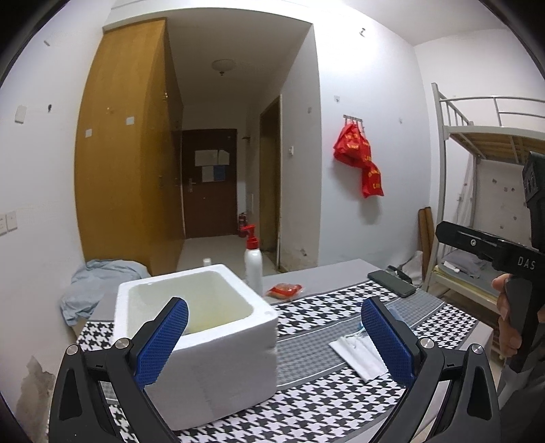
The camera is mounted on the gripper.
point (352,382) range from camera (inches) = 10
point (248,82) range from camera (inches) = 98
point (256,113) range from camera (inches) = 113
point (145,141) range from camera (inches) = 48
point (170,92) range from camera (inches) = 69
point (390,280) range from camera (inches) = 23
